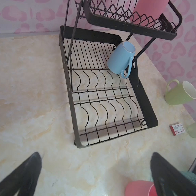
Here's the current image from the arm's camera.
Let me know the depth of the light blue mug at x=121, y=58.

16.7 in.

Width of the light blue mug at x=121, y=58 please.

3.3 in.

